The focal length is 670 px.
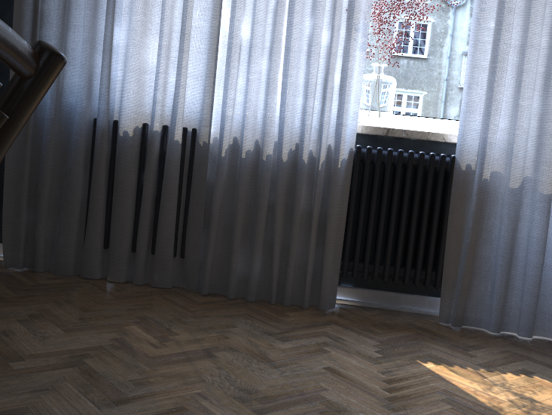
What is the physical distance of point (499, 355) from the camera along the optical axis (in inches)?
102

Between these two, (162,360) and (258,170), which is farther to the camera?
(258,170)

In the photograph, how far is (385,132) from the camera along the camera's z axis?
9.92 ft

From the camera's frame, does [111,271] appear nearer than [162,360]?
No

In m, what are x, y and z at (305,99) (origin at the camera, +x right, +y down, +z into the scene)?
(0.13, -0.47, 2.89)

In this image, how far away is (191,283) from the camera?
3055mm

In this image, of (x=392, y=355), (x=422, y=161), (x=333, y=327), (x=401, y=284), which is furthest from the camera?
(x=401, y=284)

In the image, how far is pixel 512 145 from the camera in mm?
2813

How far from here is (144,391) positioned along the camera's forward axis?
188 cm

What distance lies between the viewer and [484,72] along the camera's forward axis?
9.28 ft

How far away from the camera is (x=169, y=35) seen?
2.98m

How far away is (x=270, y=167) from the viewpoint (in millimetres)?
2931

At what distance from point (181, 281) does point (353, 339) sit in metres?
0.91

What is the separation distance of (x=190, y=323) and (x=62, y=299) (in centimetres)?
57

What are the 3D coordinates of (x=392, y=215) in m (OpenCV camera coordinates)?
(0.52, 0.03, 2.95)

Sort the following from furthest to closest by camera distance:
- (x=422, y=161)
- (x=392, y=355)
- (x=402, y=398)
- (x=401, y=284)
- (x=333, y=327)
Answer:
1. (x=401, y=284)
2. (x=422, y=161)
3. (x=333, y=327)
4. (x=392, y=355)
5. (x=402, y=398)

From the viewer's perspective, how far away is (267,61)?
115 inches

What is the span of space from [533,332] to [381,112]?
1.17 metres

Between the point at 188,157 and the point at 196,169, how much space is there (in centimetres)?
8

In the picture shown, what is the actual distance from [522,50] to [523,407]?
149cm

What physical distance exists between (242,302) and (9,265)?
1125 mm

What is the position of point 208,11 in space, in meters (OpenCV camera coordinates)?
(-0.30, -0.87, 2.95)

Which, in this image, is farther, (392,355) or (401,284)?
(401,284)
